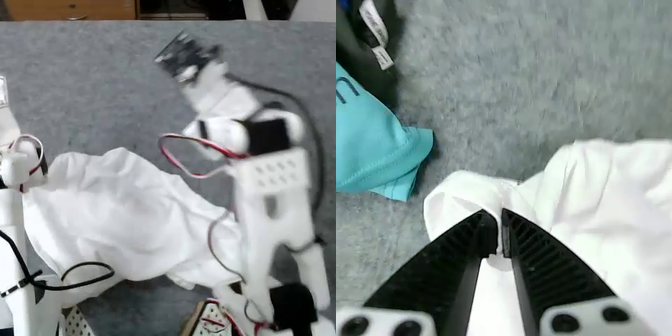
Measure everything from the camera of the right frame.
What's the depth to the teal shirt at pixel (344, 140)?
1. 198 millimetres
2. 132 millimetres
1

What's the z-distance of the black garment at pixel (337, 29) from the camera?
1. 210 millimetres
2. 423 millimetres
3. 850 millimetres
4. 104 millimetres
1

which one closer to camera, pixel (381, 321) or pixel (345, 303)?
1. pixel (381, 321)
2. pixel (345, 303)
1

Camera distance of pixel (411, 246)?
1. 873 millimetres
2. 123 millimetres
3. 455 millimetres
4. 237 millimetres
4

